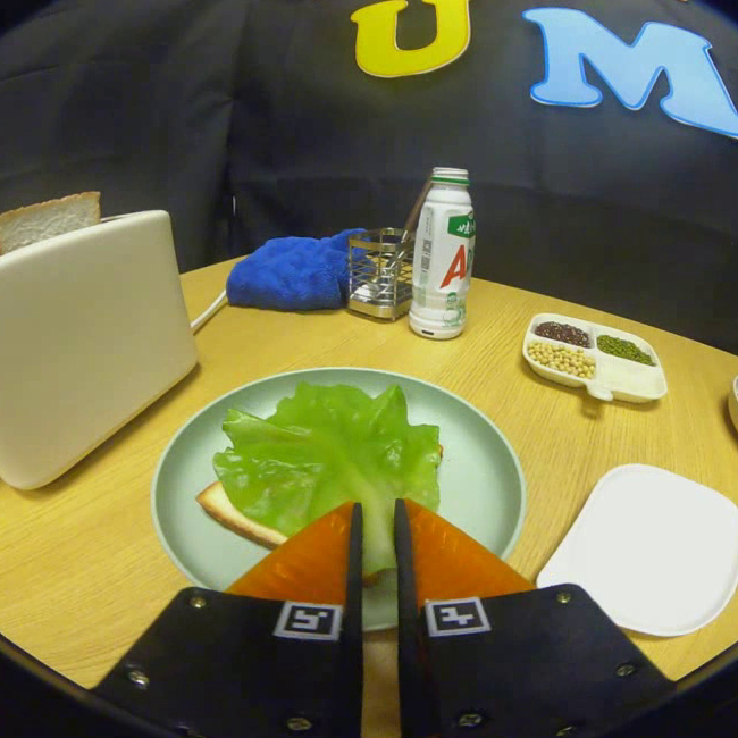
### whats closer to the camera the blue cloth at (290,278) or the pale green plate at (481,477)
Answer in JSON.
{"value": "pale green plate"}

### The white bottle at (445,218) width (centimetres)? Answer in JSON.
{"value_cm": 6.2}

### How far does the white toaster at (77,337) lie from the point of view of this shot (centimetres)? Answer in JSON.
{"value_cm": 18.7}

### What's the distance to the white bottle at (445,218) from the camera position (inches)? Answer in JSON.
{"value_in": 13.4}

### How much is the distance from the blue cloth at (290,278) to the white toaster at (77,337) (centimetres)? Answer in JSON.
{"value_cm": 30.9}

